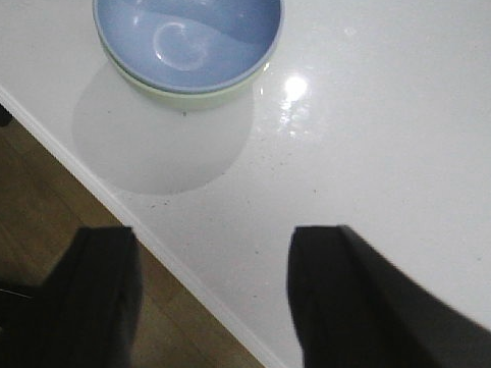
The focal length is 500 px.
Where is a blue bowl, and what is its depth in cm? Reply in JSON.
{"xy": [188, 10], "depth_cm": 41.6}
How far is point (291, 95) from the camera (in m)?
0.409
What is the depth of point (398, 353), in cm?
7.5
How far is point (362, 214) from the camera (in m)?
0.366
